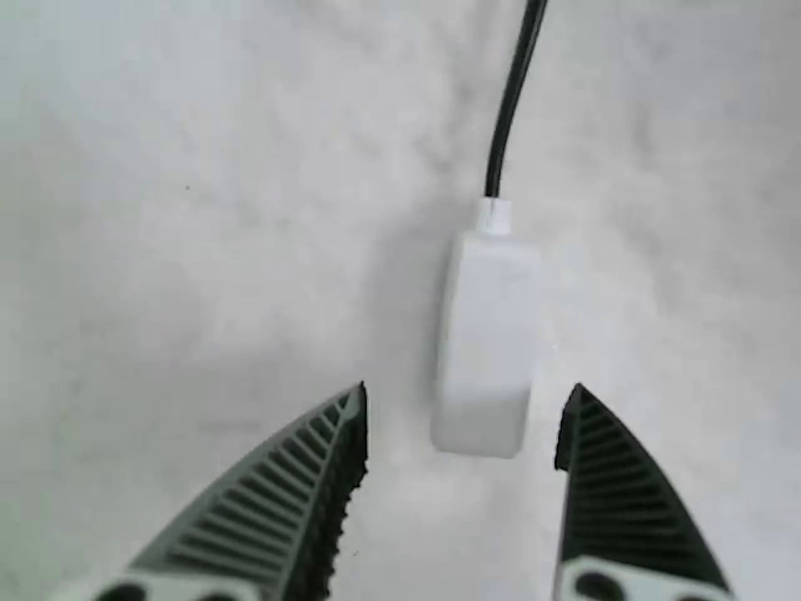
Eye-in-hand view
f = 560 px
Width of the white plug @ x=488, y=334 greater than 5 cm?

No.

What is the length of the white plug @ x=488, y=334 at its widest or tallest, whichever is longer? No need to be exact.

Best guess, 7 cm.

